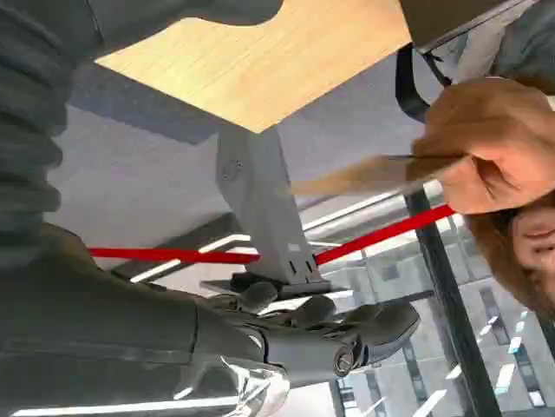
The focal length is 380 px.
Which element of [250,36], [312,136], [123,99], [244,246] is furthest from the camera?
[244,246]

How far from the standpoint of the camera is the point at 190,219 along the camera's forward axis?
10.772ft

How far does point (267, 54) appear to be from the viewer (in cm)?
53.0

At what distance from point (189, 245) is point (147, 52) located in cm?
319.3

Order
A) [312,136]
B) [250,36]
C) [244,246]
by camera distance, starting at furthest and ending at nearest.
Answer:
[244,246] > [312,136] > [250,36]

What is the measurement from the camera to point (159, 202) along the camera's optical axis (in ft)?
9.263

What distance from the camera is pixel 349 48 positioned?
0.548 metres

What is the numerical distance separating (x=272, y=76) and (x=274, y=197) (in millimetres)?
811

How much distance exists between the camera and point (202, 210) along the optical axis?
3.137 metres

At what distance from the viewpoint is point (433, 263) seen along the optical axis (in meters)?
3.092

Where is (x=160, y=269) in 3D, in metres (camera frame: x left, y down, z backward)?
(1.121, 0.595, -3.757)

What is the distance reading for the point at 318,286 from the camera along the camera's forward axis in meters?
1.307

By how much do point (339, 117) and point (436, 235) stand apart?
1.583 metres

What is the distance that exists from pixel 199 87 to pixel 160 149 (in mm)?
1681

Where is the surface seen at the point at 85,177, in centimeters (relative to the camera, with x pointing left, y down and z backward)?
(110.4, -17.8, -227.5)

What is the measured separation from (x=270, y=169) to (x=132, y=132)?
90.9 cm

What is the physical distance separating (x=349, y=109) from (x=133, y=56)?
6.154 feet

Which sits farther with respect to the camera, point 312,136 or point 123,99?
point 312,136

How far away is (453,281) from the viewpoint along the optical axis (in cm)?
303.7

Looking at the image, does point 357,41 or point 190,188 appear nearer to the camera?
point 357,41

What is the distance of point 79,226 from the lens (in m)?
2.926

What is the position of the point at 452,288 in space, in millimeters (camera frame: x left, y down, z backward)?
(-1459, 670, -2992)
